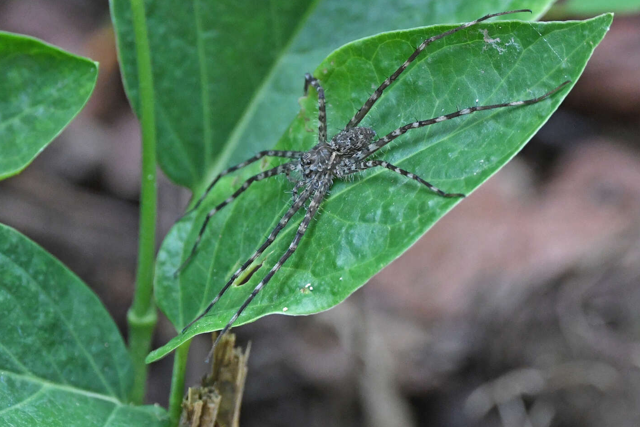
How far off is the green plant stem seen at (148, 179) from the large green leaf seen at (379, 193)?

It comes to 3.7cm.

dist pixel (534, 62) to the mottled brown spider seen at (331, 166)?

roughly 5.4cm

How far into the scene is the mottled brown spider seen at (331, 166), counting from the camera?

Around 18.5cm.

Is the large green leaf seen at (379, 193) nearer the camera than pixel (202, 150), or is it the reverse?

The large green leaf seen at (379, 193) is nearer the lens.

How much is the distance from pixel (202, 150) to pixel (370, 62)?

~4.7cm

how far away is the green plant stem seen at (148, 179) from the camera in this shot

Roughly 16.1cm.

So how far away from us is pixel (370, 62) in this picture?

Its depth is about 15.3cm.

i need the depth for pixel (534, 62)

13.9cm, roughly.

